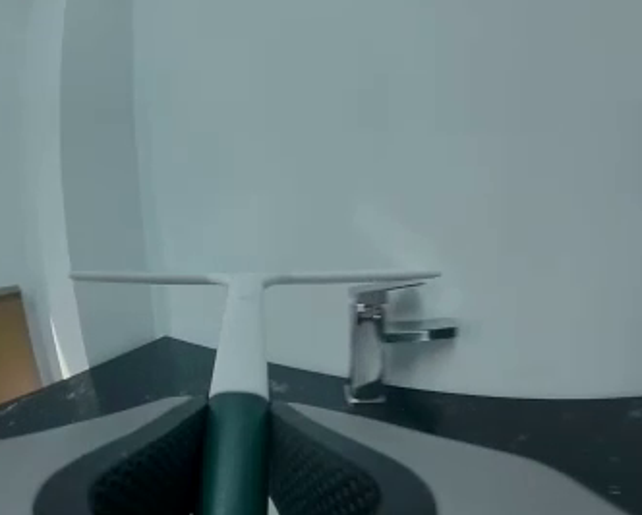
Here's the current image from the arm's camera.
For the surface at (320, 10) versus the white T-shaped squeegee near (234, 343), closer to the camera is the white T-shaped squeegee near (234, 343).
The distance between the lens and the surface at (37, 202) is 0.44 meters.
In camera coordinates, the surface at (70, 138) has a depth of 0.41 meters.
